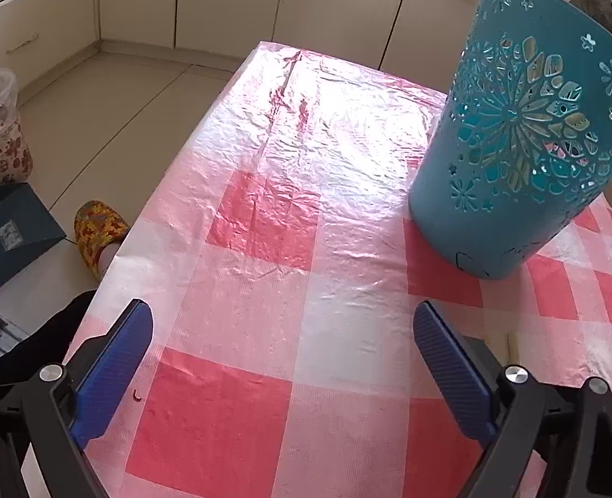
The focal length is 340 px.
Need to know the nearer one: the spot at pixel [364, 277] or the spot at pixel [154, 58]. Tell me briefly.
The spot at pixel [364, 277], it seems.
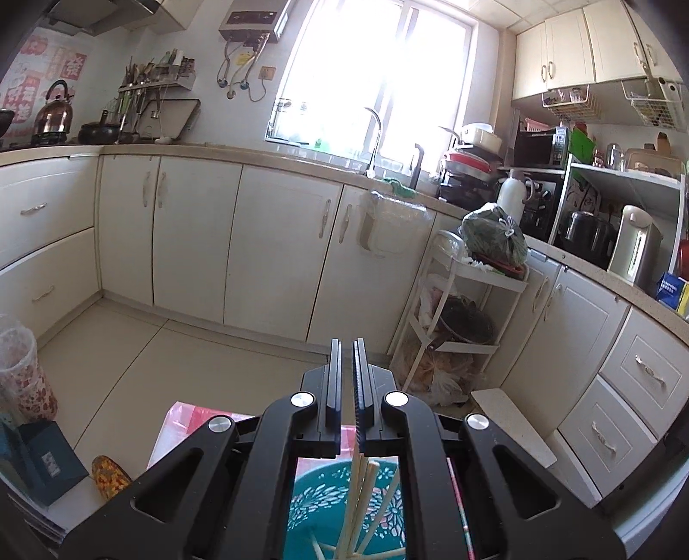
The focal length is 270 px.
Need to know the nearer one: the spot at pixel [386, 349] or the spot at pixel [182, 277]. Tell me briefly.
The spot at pixel [182, 277], it seems.
